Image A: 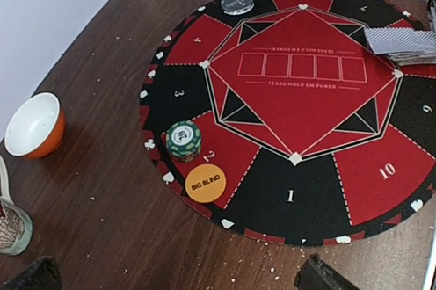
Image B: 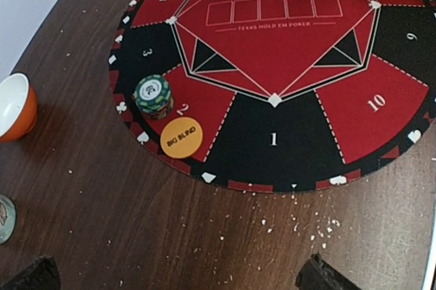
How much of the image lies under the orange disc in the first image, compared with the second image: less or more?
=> Less
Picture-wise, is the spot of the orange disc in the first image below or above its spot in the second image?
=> Below
